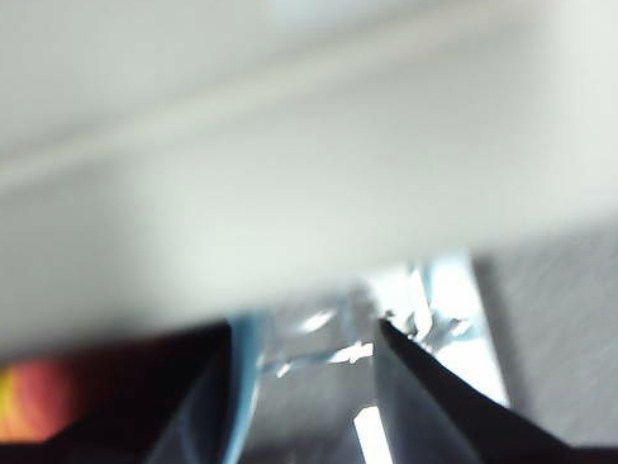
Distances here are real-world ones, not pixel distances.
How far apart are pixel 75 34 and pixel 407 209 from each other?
0.139ft

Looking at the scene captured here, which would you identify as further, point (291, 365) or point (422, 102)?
point (291, 365)

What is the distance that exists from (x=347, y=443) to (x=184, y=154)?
217mm

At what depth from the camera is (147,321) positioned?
0.08 metres

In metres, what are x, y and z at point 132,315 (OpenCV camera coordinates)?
(-0.025, 0.012, 0.082)

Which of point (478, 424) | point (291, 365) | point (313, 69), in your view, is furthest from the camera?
point (291, 365)

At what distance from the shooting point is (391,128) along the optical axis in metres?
0.06

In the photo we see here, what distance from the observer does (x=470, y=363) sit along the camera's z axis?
239 mm

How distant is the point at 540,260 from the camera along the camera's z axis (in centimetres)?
22.7

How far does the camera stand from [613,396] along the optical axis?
22.9 centimetres

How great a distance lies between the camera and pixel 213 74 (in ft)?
0.20

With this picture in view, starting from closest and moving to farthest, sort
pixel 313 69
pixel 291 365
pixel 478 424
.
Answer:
pixel 313 69 < pixel 478 424 < pixel 291 365

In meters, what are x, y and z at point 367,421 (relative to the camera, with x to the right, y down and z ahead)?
(0.026, 0.083, 0.252)

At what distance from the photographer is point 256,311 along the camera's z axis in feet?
0.34

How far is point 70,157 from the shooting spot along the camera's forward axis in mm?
68

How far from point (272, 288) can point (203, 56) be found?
0.03m

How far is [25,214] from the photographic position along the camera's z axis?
0.07 metres

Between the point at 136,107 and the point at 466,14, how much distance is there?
0.04m

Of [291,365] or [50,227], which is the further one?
[291,365]

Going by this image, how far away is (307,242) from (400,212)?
1.3 centimetres

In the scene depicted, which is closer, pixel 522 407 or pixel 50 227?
pixel 50 227

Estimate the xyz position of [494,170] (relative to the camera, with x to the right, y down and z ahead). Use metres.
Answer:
(0.022, -0.007, 0.067)
